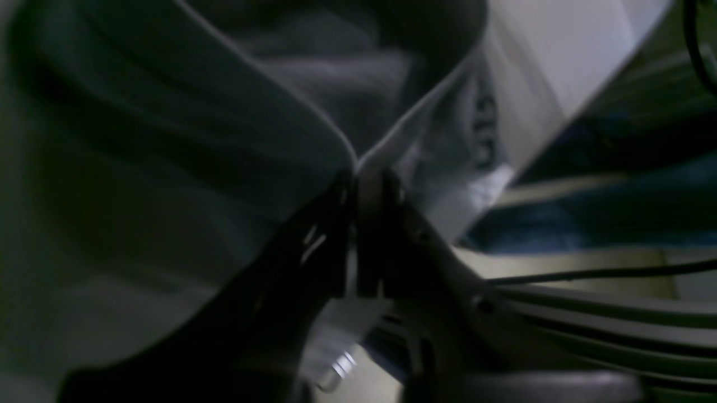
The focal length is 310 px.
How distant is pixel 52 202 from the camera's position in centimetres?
11.9

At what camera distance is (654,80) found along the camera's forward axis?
633 mm

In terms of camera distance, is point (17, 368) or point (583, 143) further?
point (583, 143)

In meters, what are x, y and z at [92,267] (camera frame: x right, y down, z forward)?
(-0.112, 0.026, 0.124)

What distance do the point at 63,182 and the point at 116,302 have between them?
5.3 centimetres

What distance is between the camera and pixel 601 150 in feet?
2.51

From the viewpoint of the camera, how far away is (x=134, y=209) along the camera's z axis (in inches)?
5.16

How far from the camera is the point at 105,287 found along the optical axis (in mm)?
125

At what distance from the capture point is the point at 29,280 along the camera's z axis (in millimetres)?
117

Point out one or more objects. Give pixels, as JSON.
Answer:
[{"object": "grey cloth", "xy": [168, 140]}]

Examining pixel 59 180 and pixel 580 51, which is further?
pixel 580 51

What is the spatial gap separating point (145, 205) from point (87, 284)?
39 mm

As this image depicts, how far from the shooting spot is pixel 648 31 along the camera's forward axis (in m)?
0.45

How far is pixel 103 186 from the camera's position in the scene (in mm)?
126

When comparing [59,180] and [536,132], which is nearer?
[59,180]

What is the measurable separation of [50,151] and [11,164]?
14mm

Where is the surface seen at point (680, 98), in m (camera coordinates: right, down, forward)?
(0.655, -0.220, 0.618)
